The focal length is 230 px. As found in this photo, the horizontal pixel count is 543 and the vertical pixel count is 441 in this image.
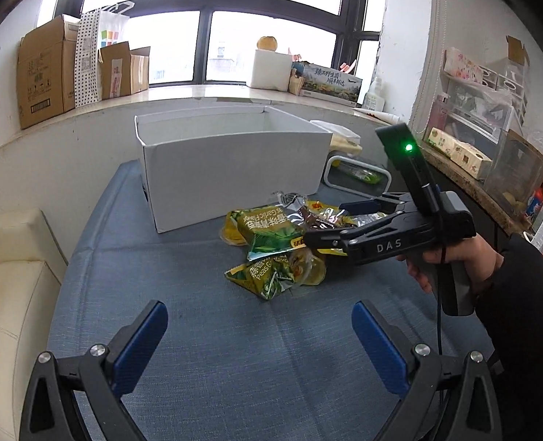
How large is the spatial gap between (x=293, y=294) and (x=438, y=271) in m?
0.160

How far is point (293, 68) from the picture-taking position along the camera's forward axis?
799 mm

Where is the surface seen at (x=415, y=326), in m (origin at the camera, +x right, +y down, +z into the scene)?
(0.177, 0.124, 0.209)

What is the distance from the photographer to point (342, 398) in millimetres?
143

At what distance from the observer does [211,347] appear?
0.168 m

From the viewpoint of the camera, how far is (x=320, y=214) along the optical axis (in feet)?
0.925

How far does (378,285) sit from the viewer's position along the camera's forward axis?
255 mm

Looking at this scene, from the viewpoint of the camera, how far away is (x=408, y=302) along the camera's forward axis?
0.781ft

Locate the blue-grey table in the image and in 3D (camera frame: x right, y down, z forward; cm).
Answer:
[228,367], at (-3.5, 12.4, 15.7)

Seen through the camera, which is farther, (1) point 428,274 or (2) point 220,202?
(2) point 220,202

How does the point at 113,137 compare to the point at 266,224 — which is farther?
the point at 113,137

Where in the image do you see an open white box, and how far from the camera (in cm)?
(228,167), 27.5 cm

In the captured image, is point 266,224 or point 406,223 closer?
point 406,223

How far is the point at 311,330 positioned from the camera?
198mm

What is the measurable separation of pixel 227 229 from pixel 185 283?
8.8 cm

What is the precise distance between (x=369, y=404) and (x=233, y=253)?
0.737 feet

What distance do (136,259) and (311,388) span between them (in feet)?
0.763

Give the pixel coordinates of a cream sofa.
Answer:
(6,294)

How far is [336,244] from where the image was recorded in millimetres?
199

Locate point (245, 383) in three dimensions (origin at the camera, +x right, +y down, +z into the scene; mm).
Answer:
(-20, 133, 147)
